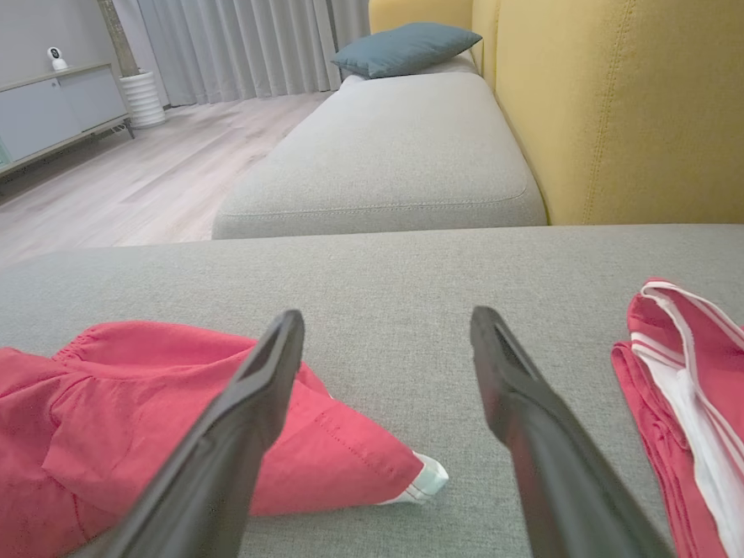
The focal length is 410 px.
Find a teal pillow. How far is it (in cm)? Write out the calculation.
Position in the image: (404, 50)
Endpoints: (341, 68), (469, 31)
Size in pixels = √((469 − 341)² + (68 − 31)²) = 133 px
Real size ≈ 52.3 cm
Depth = focal length × real size ÷ size in pixels = 410 × 52.3 ÷ 133 = 161.2 cm
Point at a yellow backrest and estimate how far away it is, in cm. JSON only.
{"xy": [685, 58], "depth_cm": 42.6}
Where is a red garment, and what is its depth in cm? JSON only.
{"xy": [45, 434], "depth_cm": 22.0}
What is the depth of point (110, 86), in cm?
266.2
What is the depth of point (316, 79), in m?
3.530
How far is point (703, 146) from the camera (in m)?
0.467
